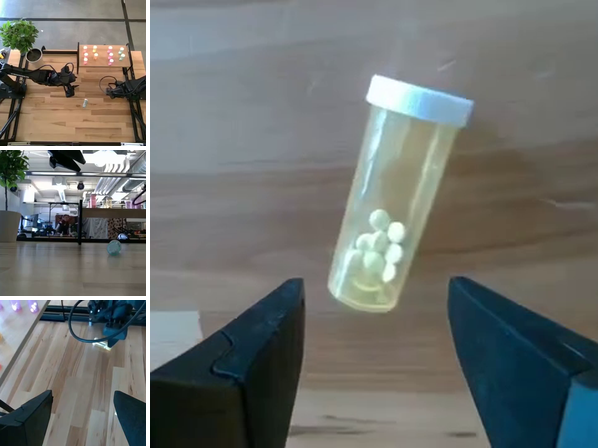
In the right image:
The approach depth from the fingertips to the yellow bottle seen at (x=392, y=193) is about 0.02 m.
